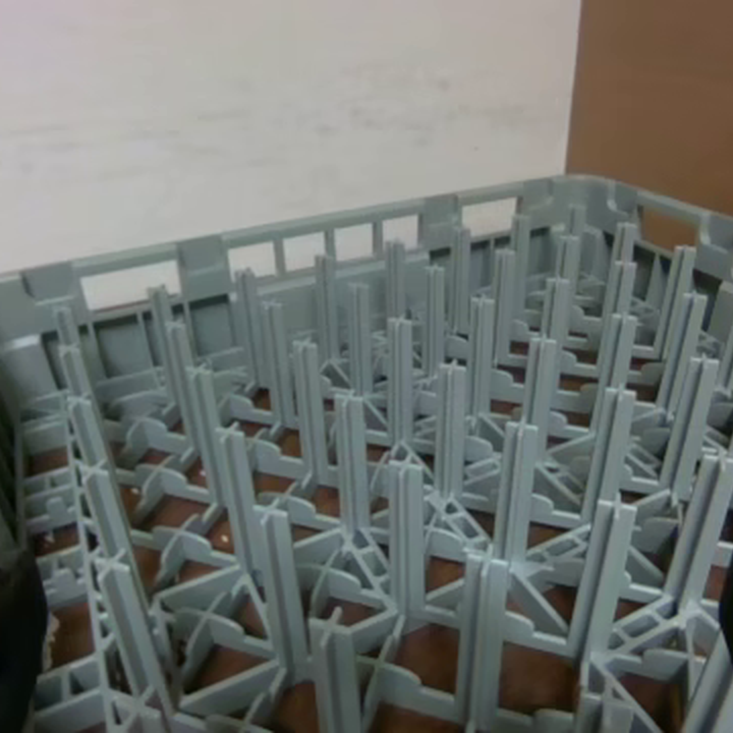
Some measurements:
Q1. How far are the gripper fingertips from the grey rack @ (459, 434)? Reply in plain English.
A1. About 23.8 centimetres.

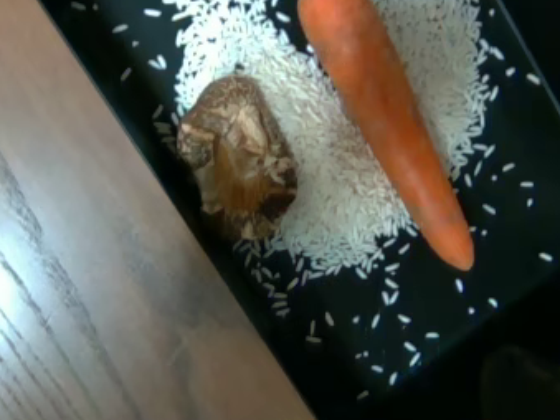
Q2. How far are the gripper fingertips from the smooth tapered orange carrot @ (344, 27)? Reply in plain English.
A2. About 15.6 centimetres.

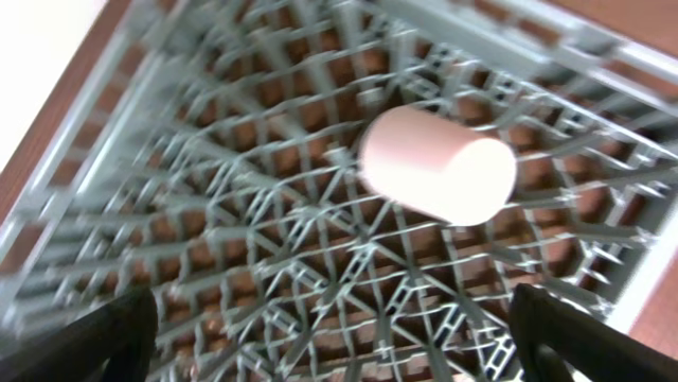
Q3. How far are the gripper fingertips from the grey rack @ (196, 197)? Reply in plain English.
A3. About 30.2 centimetres.

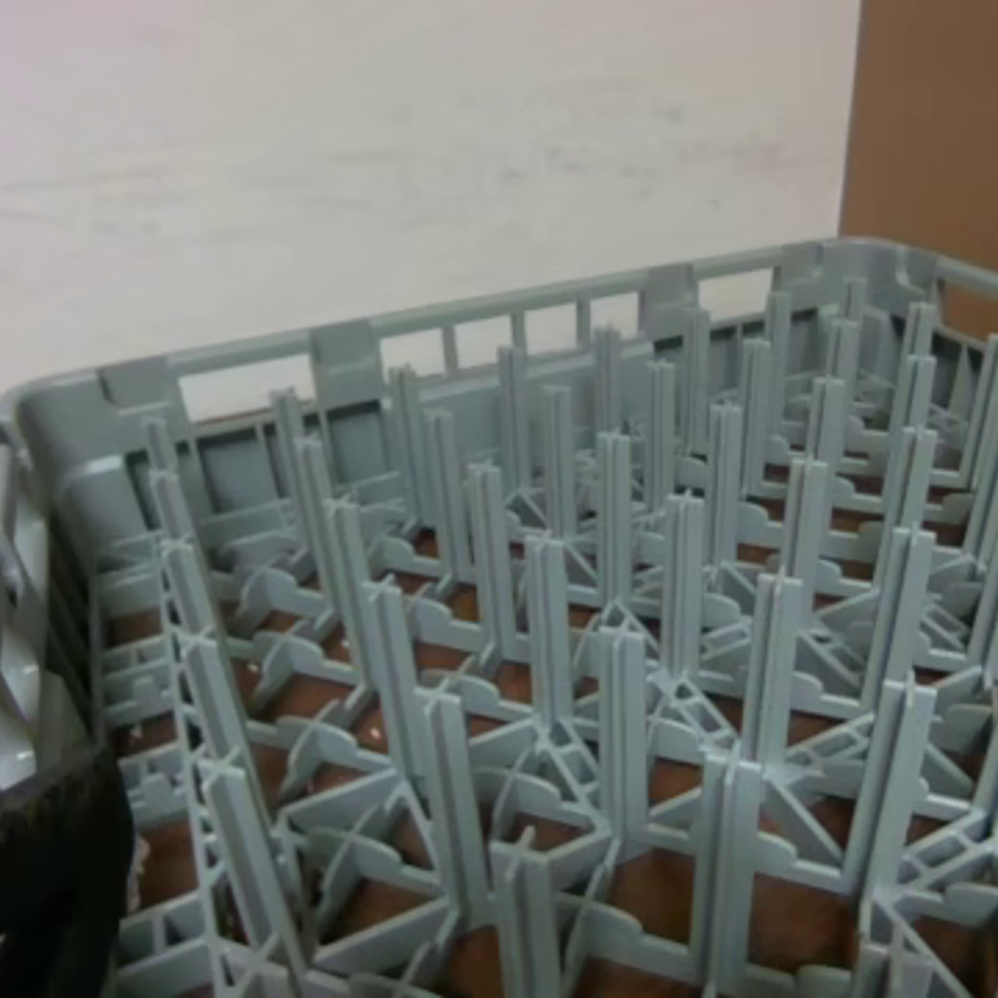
Q4. How far are the gripper fingertips from the grey rack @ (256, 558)? Reply in plain English.
A4. About 36.1 centimetres.

